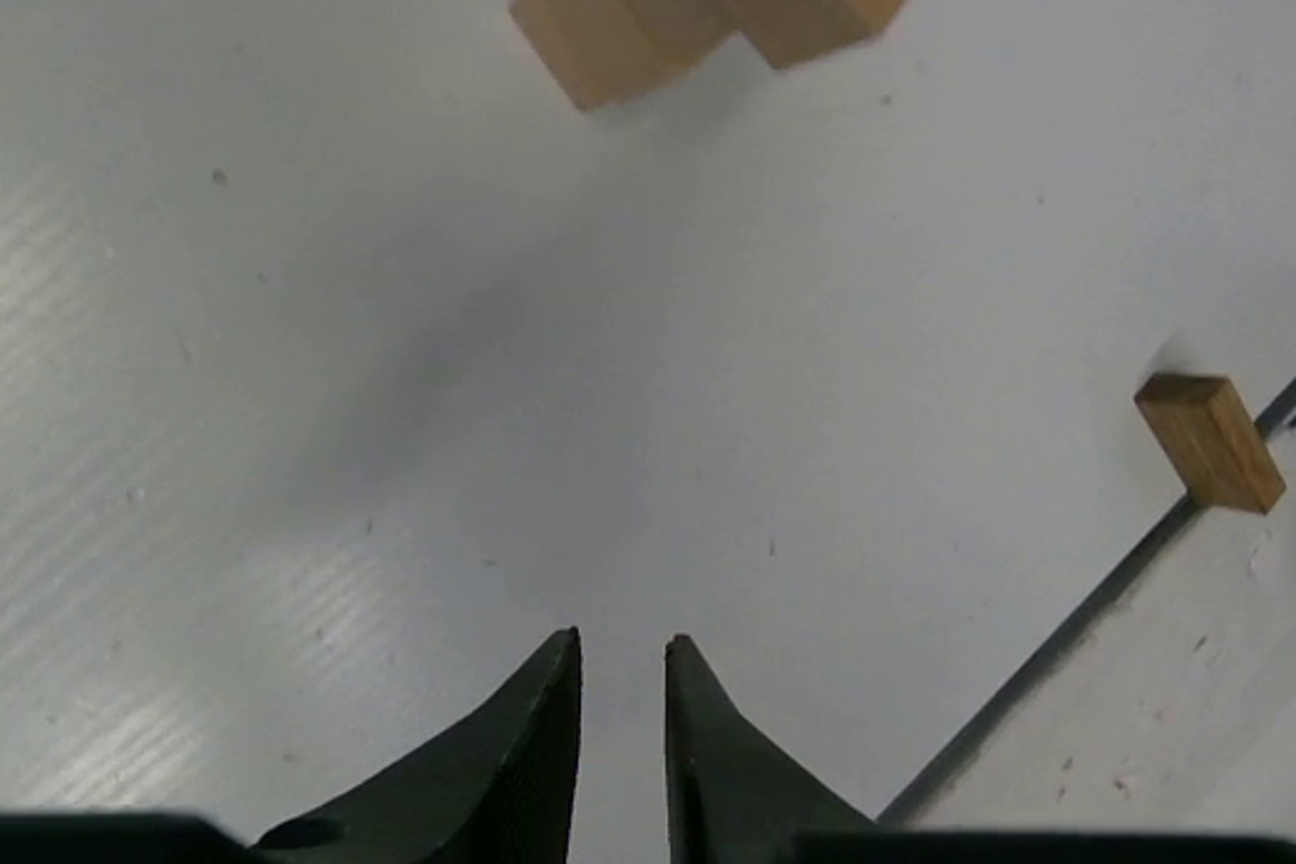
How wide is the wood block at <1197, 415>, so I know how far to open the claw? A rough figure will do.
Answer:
0.03 meters
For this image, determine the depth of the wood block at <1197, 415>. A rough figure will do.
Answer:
0.33 meters
